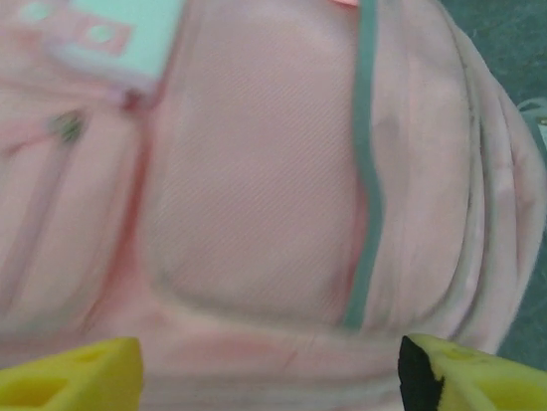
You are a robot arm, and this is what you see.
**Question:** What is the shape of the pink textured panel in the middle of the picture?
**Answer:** The panel is roughly rectangular with rounded lower corners.

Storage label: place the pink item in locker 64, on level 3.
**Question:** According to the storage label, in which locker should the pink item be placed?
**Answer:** The pink item should be placed in locker 64.

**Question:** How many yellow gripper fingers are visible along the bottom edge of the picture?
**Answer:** There are two yellow gripper fingers visible.

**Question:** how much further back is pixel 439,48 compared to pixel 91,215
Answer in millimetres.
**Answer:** 58

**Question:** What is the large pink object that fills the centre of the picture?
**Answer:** A pink bag

